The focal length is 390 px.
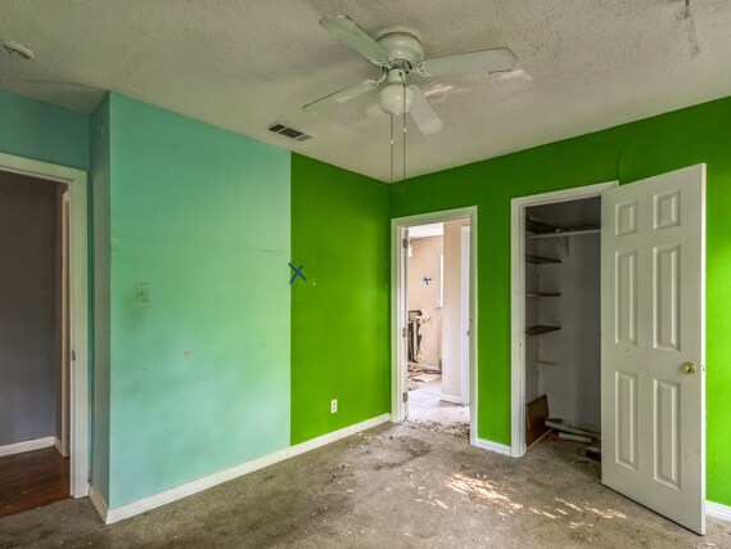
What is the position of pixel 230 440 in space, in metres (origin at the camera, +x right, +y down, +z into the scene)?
(-0.97, 1.19, 2.81)

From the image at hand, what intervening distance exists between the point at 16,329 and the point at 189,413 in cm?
206

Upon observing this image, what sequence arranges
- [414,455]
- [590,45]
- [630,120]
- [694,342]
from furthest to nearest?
1. [414,455]
2. [630,120]
3. [694,342]
4. [590,45]

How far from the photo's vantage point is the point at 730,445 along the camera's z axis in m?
2.28

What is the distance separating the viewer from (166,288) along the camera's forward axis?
250 centimetres

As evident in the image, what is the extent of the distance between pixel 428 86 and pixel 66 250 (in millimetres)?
2605

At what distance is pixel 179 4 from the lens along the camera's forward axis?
5.22 ft

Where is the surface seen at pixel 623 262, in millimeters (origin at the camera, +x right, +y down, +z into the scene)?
(1730, -77, 2591)

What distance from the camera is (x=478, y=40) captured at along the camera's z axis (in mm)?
1780

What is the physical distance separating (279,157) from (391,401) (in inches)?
104

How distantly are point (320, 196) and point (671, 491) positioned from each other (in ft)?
10.5

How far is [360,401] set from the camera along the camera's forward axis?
3.81 meters

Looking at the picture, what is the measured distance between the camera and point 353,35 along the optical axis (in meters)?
1.43

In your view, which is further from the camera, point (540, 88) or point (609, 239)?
point (609, 239)

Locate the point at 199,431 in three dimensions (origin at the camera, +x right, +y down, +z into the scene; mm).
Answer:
(-1119, 1060, 2638)

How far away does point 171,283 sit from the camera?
2.53 m

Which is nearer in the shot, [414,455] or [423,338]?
[414,455]

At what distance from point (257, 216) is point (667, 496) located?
3227mm

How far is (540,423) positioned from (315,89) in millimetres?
3414

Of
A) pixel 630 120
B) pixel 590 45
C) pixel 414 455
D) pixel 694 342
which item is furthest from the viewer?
pixel 414 455

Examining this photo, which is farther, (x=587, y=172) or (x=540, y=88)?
(x=587, y=172)

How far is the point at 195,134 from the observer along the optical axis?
2671 mm

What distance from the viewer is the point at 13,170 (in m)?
2.32
